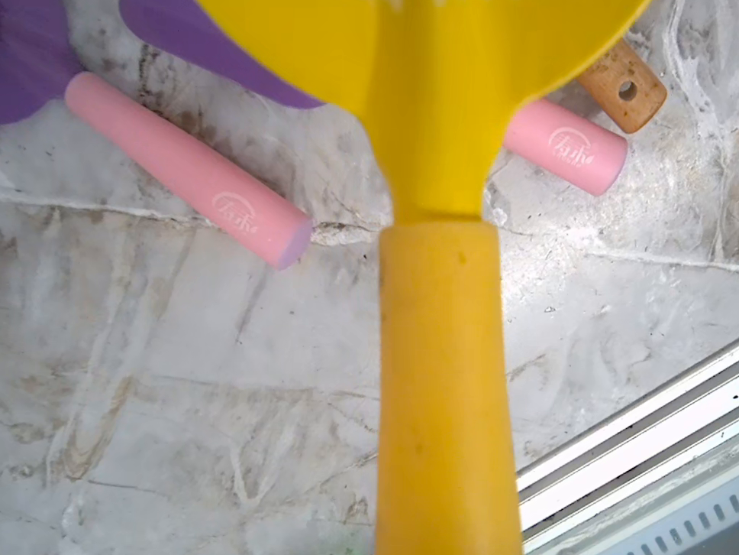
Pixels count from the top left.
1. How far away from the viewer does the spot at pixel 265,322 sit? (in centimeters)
27.4
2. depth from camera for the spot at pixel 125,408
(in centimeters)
29.4
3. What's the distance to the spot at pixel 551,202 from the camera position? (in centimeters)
24.6
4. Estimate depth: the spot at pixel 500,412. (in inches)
2.6
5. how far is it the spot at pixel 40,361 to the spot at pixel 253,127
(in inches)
6.2
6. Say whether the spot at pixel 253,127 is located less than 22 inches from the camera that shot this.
Yes.
